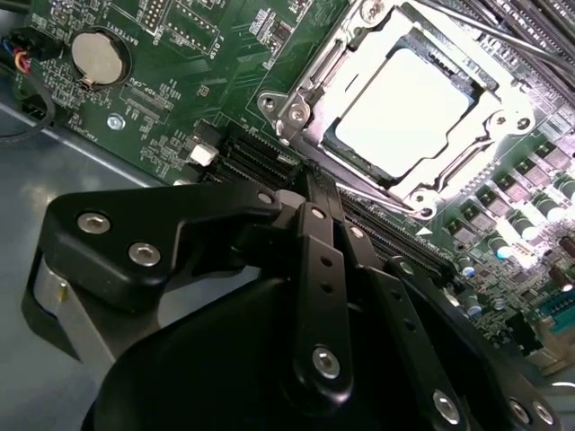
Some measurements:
What distance is the socket at [309, 85] from the camera at?
[1] 7.0 centimeters
[2] 14.3 centimeters
Answer:
[2]
What distance is pixel [201, 177] from the camera at?
[1] 7.5 centimeters
[2] 16.1 centimeters
Answer:
[2]
What distance is pixel [48, 146] from the camera at?
[1] 7.4 centimeters
[2] 15.7 centimeters
[3] 3.5 centimeters
Answer:
[2]
What distance is pixel [483, 180] from the camera at?
[1] 28.2 centimeters
[2] 16.9 centimeters
Answer:
[2]
What distance is pixel [47, 134] from the camera at?
[1] 33.3 centimeters
[2] 146.7 centimeters
[3] 15.8 centimeters
[4] 69.9 centimeters
Answer:
[3]
